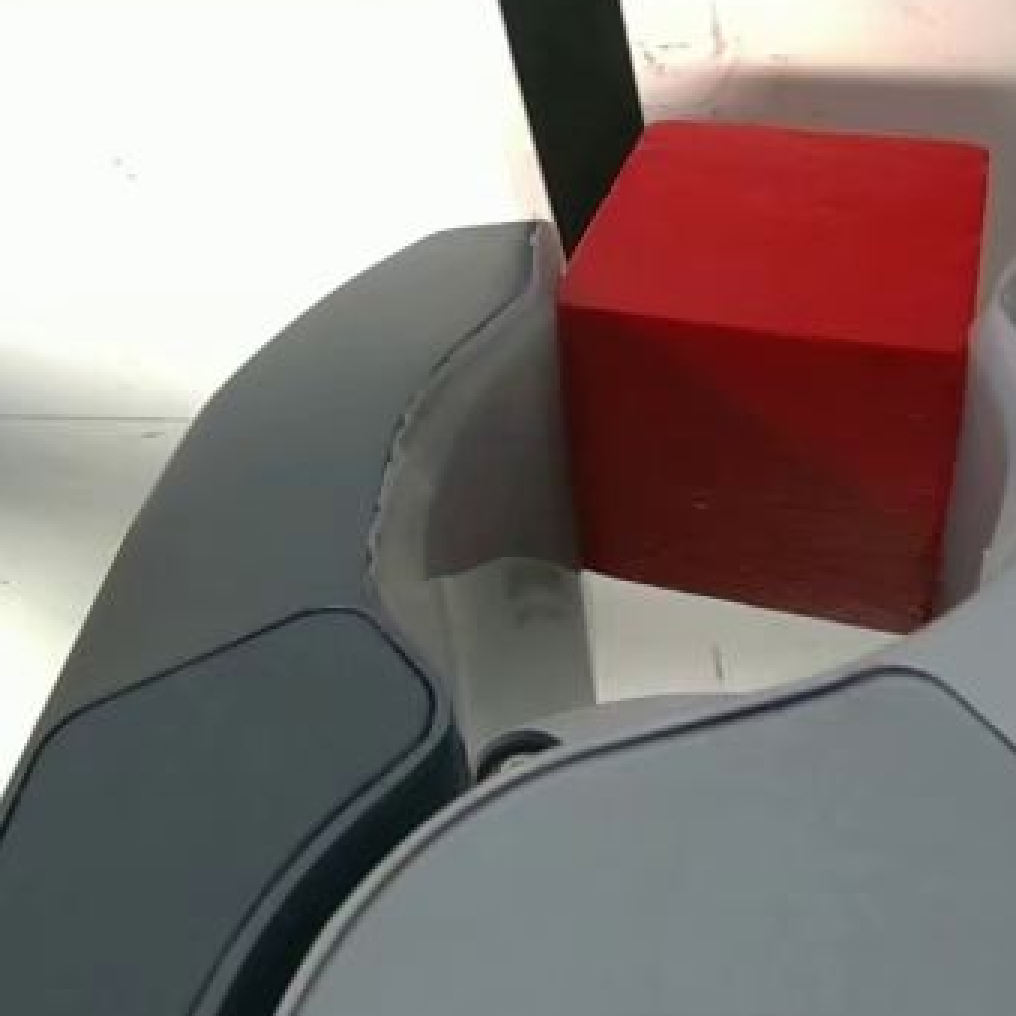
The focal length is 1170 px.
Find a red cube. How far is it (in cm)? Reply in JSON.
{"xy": [768, 295], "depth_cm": 11.1}
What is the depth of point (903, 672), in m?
0.063
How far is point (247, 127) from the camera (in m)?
0.194
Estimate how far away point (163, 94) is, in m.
0.194
